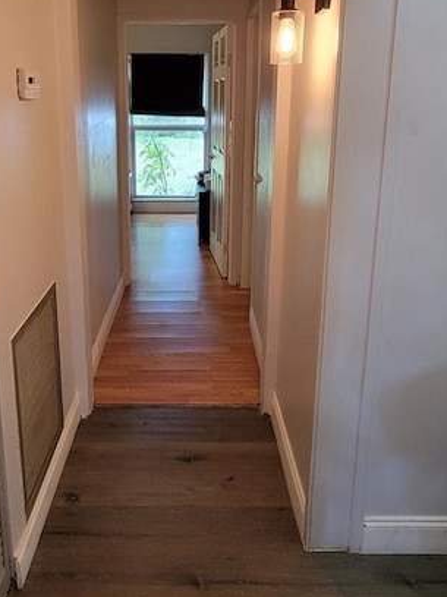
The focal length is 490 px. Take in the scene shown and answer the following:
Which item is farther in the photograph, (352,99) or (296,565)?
(296,565)

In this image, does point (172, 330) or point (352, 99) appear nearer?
point (352, 99)

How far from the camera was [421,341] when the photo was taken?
1.71m

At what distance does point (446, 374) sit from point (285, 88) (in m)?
1.31

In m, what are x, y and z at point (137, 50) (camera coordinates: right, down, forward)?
(-1.02, -2.97, 5.34)

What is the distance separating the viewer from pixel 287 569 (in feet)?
6.50

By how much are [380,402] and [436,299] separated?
15.7 inches

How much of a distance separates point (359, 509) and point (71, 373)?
4.55ft

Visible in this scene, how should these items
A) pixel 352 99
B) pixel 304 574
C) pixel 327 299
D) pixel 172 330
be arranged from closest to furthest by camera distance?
pixel 352 99 → pixel 327 299 → pixel 304 574 → pixel 172 330

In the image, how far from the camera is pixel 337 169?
4.81 feet

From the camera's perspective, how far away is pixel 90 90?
2.51 m

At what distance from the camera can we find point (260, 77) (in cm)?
302

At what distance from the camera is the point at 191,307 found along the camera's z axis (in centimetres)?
387

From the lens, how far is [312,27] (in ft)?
5.56

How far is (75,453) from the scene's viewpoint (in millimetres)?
2437

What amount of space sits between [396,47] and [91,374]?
7.05 feet

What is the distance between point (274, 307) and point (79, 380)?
1.05 meters

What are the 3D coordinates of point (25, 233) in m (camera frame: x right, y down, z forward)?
(-0.70, -0.24, 1.69)

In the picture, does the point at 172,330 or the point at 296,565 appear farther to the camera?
the point at 172,330

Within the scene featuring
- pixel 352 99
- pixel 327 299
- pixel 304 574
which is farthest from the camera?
pixel 304 574

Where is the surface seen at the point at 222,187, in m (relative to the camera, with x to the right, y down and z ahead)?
(-0.02, -1.05, 4.34)

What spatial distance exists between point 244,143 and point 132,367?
6.14ft

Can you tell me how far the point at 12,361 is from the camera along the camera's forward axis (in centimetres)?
164
